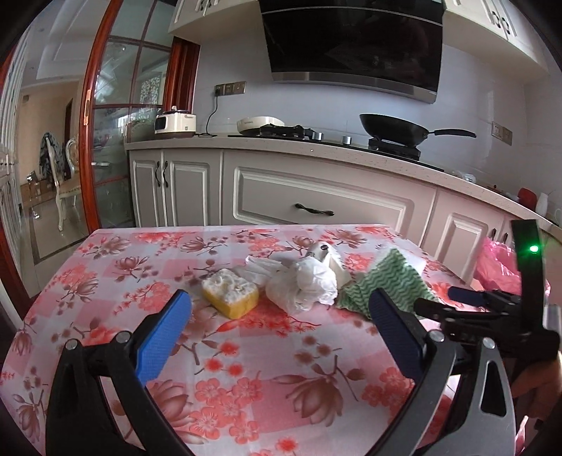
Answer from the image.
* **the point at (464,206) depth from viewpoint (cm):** 47.4
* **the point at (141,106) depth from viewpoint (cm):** 112.2
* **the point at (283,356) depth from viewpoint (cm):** 19.6
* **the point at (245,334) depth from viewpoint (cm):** 21.9
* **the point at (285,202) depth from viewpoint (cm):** 72.4
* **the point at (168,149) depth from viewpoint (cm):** 86.0
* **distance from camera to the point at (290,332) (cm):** 22.8
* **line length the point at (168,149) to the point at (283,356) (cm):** 98.6
